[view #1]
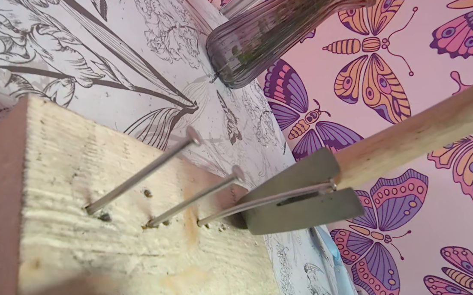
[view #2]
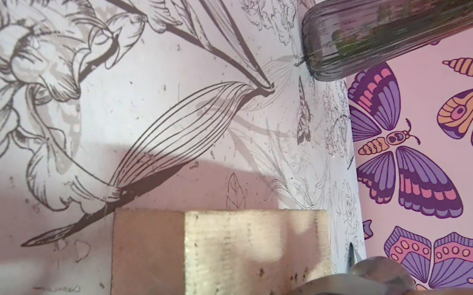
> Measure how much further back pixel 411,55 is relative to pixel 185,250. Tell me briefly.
Looks like 63 centimetres.
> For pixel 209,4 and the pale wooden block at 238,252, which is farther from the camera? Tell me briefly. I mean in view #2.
Probably pixel 209,4.
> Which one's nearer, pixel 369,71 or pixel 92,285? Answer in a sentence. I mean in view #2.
That's pixel 92,285.
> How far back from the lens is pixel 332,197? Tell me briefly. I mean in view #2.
Roughly 50 centimetres.
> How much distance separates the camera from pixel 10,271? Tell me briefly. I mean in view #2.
About 8 centimetres from the camera.
